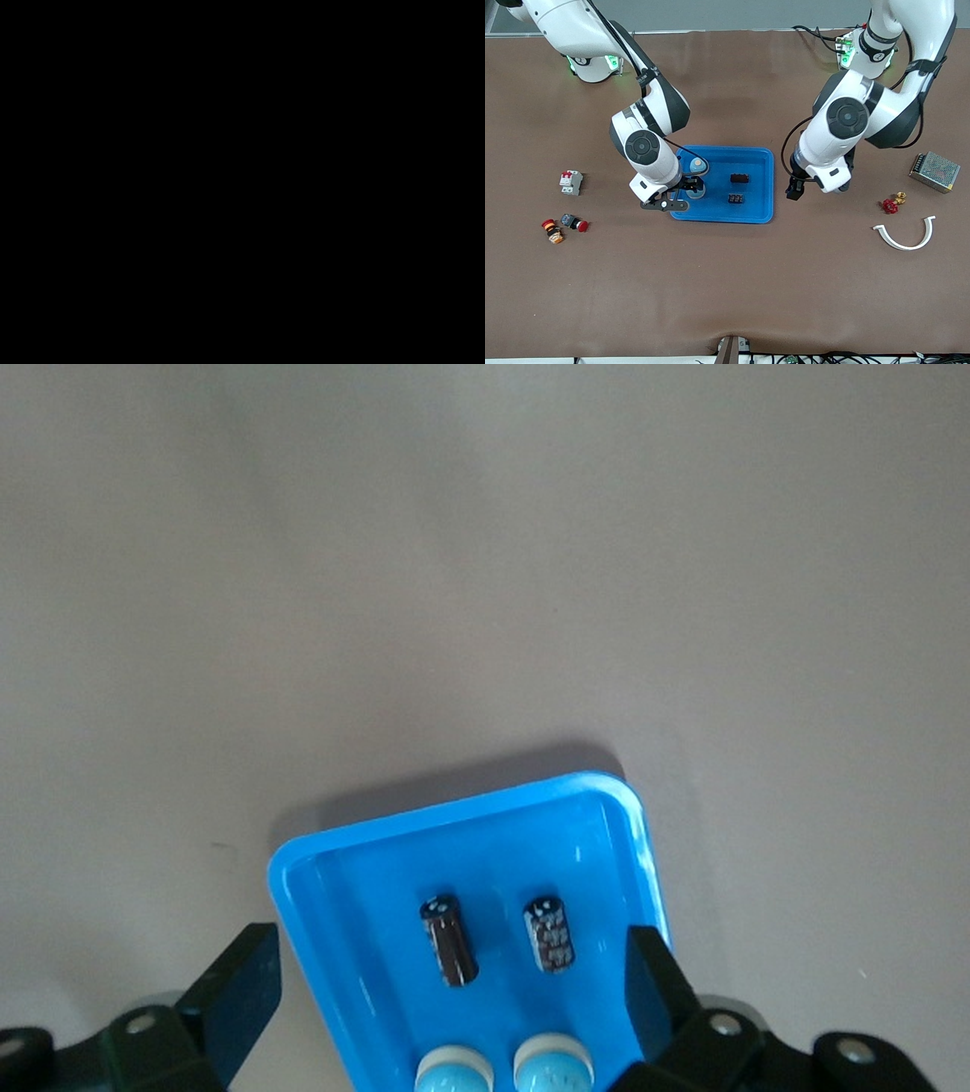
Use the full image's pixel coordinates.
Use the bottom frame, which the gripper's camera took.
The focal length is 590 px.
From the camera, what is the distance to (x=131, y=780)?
42.7cm

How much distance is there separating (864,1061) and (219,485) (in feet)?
1.35

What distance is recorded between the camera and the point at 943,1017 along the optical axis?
1.489 feet

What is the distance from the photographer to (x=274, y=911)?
0.45 metres

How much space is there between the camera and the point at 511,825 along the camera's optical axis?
421 mm

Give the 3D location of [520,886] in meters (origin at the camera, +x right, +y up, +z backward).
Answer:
(0.023, -0.113, -0.435)

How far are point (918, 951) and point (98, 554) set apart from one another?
25.43 inches

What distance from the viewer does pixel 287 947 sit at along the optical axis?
462 mm

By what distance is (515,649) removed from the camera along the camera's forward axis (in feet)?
1.27

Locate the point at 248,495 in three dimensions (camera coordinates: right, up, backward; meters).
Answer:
(-0.152, 0.150, -0.366)

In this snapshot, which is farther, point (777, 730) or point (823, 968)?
point (823, 968)

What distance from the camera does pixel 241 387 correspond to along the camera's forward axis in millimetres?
349

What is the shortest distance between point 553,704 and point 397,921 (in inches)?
8.07

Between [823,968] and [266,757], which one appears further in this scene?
[823,968]

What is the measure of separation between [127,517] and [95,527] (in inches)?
0.91

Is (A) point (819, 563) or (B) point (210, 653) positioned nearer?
(A) point (819, 563)

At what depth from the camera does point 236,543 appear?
1.232ft
